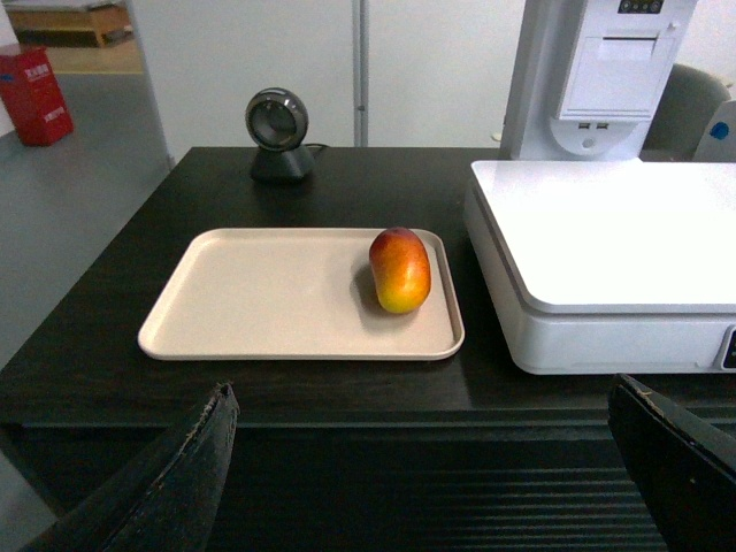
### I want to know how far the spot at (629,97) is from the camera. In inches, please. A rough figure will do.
22in from the camera.

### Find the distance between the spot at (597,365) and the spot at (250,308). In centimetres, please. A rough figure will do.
approx 32cm

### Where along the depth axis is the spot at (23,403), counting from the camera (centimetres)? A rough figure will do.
It's 37cm away.

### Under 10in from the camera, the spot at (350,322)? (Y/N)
N

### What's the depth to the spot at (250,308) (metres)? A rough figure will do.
Depth: 0.47m.

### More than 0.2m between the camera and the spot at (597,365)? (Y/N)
Y

